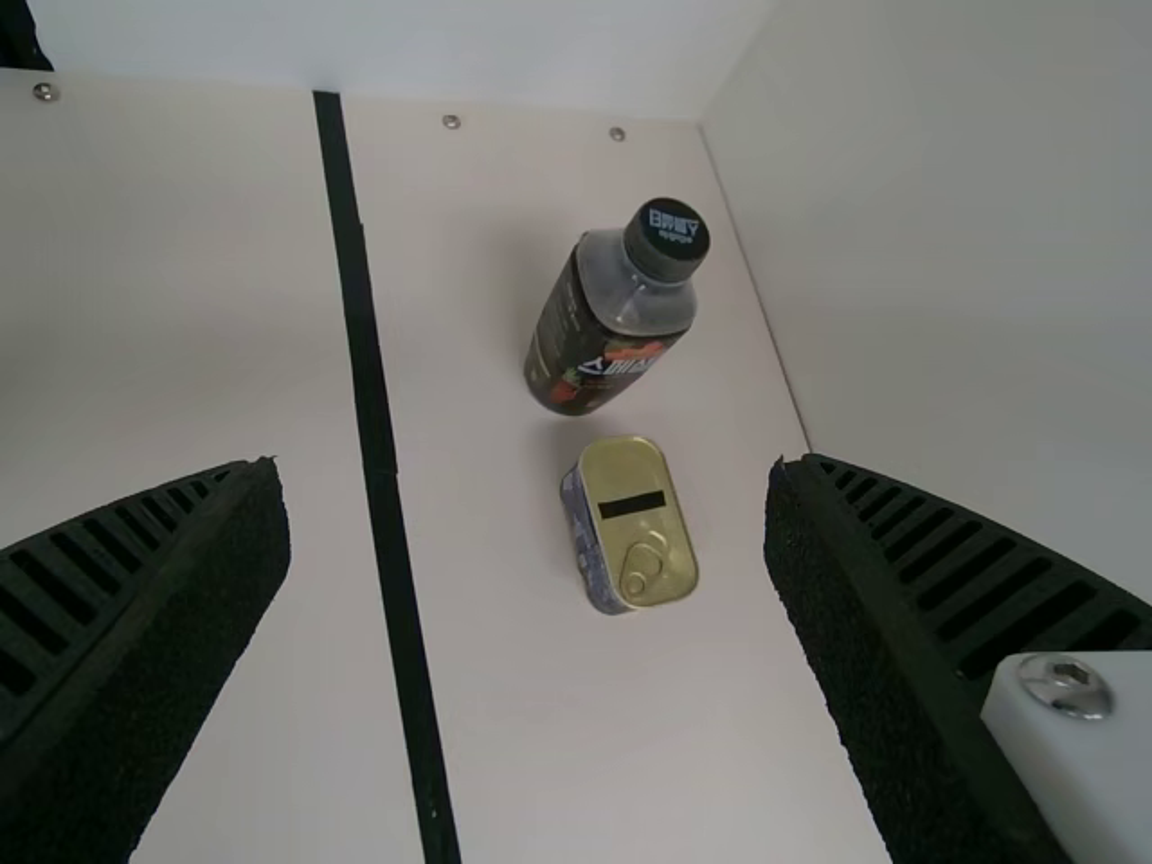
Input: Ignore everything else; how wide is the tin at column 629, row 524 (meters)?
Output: Approx. 0.065 m.
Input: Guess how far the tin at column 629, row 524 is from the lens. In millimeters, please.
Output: Approx. 409 mm.
